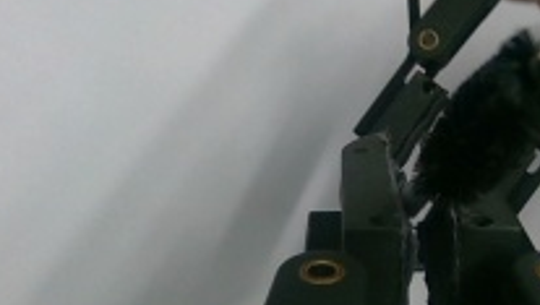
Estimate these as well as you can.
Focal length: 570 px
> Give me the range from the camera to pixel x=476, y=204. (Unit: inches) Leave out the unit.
3.2
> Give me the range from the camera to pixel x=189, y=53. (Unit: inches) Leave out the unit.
10.5
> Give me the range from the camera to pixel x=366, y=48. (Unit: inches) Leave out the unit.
11.2
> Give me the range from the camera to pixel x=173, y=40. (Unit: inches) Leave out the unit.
10.7
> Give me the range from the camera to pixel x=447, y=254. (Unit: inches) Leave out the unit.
3.1
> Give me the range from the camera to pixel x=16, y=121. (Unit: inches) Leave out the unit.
9.2
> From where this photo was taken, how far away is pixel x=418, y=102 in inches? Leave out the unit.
5.3
